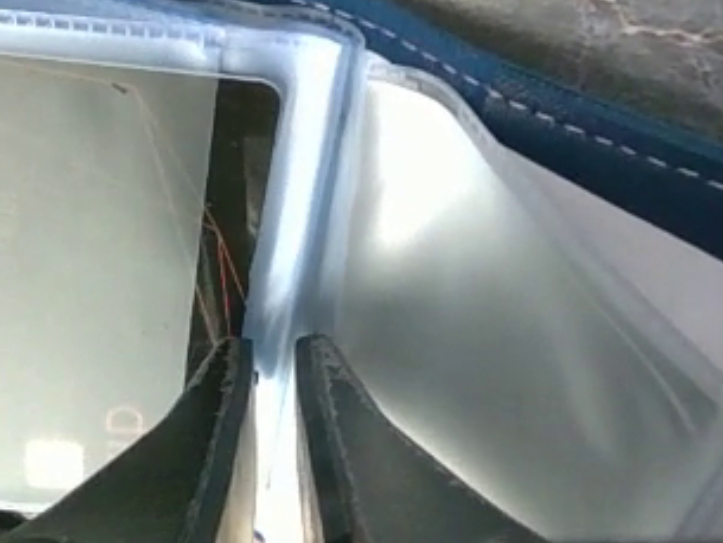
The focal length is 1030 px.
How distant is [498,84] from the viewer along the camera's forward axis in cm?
11.6

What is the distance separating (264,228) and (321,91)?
22 millimetres

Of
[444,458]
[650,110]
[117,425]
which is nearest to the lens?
[650,110]

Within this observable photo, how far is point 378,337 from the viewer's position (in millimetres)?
137

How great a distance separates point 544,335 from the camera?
0.125 metres

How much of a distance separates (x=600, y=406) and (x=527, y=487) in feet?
0.057

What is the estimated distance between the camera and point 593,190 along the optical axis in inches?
4.59

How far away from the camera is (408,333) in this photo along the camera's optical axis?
0.440ft

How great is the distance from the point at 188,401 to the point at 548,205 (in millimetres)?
47

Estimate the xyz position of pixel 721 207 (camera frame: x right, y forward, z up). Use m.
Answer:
(0.038, 0.111, 0.007)

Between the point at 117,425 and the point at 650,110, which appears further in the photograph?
the point at 117,425

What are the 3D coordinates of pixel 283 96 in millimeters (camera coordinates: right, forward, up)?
(-10, 122, 21)

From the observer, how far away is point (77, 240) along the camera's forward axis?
13.6 centimetres

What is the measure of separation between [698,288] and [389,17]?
46mm

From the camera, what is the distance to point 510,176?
0.119 metres

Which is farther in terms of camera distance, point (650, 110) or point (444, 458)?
point (444, 458)

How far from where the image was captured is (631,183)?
11.4 centimetres

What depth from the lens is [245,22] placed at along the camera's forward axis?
120mm

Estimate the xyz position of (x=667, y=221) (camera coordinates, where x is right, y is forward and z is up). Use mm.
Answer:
(33, 115, 6)

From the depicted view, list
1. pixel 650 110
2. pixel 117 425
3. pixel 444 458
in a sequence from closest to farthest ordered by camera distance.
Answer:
pixel 650 110
pixel 444 458
pixel 117 425
